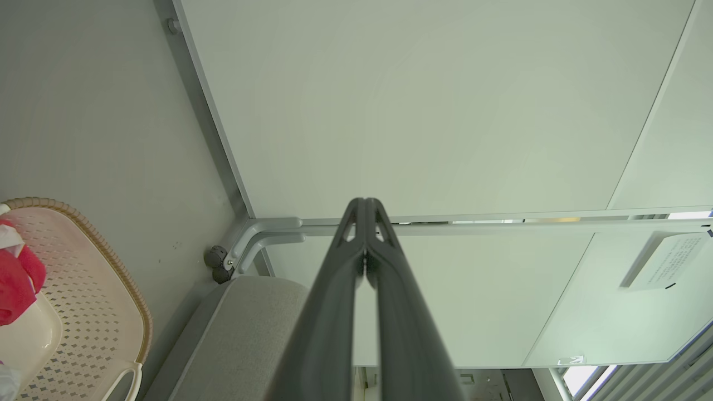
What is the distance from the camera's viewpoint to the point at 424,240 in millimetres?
950

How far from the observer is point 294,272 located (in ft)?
3.516

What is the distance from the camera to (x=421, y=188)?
835mm

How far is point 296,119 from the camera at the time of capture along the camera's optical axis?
73.1 centimetres

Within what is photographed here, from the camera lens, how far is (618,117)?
0.679 m

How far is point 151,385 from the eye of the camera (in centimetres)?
56.6

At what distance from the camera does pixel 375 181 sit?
0.829 meters

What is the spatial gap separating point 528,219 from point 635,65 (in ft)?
1.623

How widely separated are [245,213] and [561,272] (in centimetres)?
121.0

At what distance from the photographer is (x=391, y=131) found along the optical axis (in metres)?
0.738

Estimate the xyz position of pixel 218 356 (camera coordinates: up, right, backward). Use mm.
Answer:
(-341, -287, -548)

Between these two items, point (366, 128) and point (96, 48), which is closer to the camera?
point (96, 48)

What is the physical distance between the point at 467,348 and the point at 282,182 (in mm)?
1225

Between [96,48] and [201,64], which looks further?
[201,64]

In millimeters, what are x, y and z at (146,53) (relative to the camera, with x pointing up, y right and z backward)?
(312, -477, -594)

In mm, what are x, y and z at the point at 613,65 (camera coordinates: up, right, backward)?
(294, 598, -612)

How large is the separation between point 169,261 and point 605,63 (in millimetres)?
1134

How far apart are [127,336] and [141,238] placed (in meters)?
0.238

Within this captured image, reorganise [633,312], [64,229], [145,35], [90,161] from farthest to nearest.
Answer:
[633,312], [145,35], [90,161], [64,229]

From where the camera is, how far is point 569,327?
1188 mm

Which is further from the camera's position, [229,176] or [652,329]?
[652,329]

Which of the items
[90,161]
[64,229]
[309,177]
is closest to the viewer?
[64,229]

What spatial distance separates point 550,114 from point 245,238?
942mm
